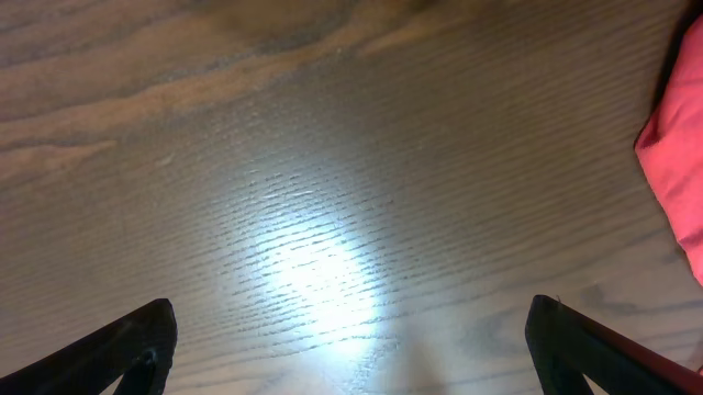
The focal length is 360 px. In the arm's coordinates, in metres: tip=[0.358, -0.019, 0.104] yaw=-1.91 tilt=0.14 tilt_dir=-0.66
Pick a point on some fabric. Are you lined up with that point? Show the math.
Fabric: pixel (670, 142)
Going straight down, the gripper lands at: (340, 197)
Gap right in the picture ≈ 0.180 m
Gap up in the picture ≈ 0.033 m
Picture right, in the arm's axes = (cos(yaw), sin(yaw)) = (cos(-1.91), sin(-1.91)) = (-0.333, -0.943)
Picture up, in the arm's axes = (-sin(yaw), cos(yaw)) = (0.943, -0.333)
Move = gap right · picture right + gap up · picture up = 0.180 · (-0.333, -0.943) + 0.033 · (0.943, -0.333) = (-0.029, -0.181) m
Target = tip + move = (0.358, -0.019) + (-0.029, -0.181) = (0.329, -0.200) m
Length of the move = √((-0.029)² + (-0.181)²) = 0.183 m
Lined up (within 0.02 m)? 0.183 ≥ 0.02, so no
